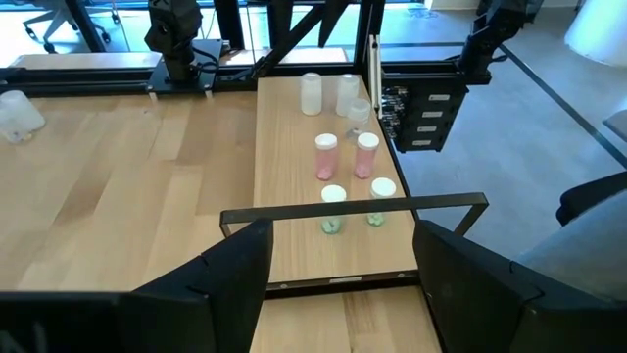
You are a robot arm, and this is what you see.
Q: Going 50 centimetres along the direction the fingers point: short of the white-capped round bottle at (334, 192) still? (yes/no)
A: no
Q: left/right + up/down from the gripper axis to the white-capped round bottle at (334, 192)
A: right by 0.8 centimetres / down by 7.4 centimetres
